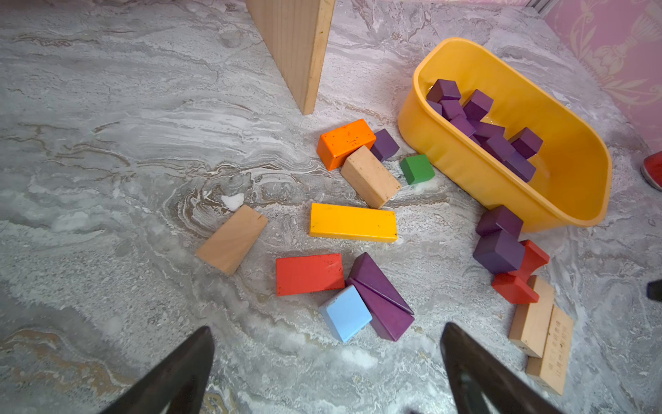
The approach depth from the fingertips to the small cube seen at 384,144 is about 8.6 inches.
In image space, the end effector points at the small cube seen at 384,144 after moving up.
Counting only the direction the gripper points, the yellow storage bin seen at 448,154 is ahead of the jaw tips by 7.8 inches.
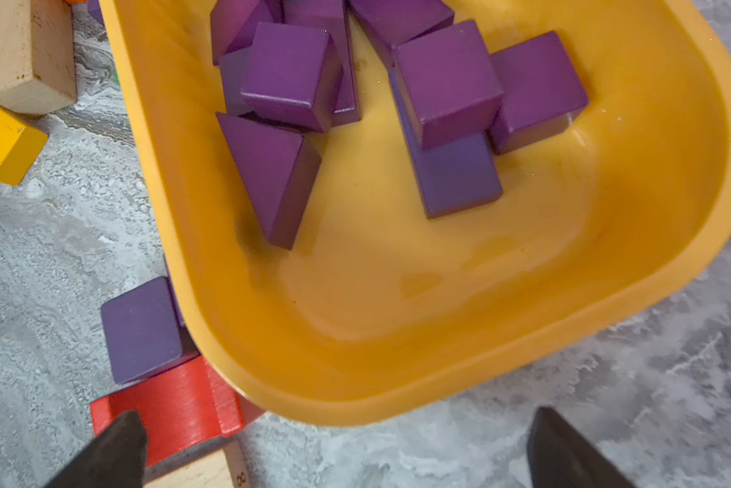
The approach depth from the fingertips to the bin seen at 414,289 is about 3.1 inches.
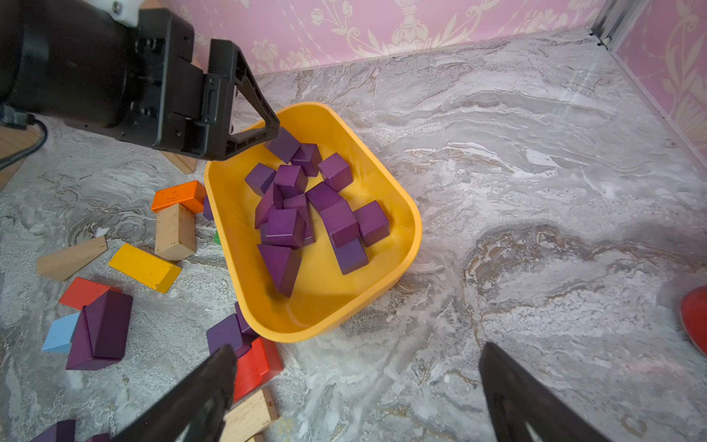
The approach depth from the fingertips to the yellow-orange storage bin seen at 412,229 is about 4.8 inches.
